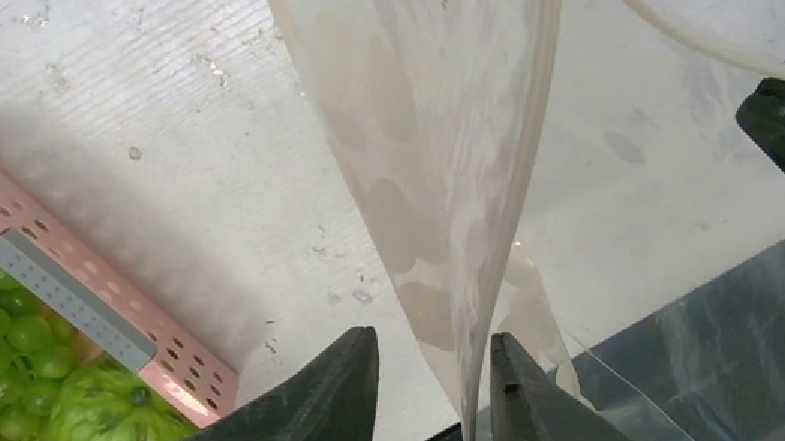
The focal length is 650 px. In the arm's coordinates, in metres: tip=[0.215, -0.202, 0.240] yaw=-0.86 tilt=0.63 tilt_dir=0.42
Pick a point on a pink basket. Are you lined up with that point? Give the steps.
Pink basket: at (77, 308)
Where the gripper would land if lowered straight down: (367, 184)
Offset right in the image: about -0.131 m
Offset up in the image: about -0.037 m
Image right, in the arm's axes = (cos(yaw), sin(yaw)) = (cos(-0.86), sin(-0.86)) = (0.652, -0.758)
Image up, in the arm's axes = (-sin(yaw), cos(yaw)) = (0.758, 0.652)
Move = offset right * image right + offset up * image up = -0.131 * (0.652, -0.758) + (-0.037) * (0.758, 0.652) = (-0.113, 0.075) m
Target = tip + move = (0.215, -0.202) + (-0.113, 0.075) = (0.102, -0.127) m
Length of the move = sqrt((-0.113)^2 + 0.075^2) = 0.136 m
Lined up (within 0.02 m)? 0.136 >= 0.02, so no
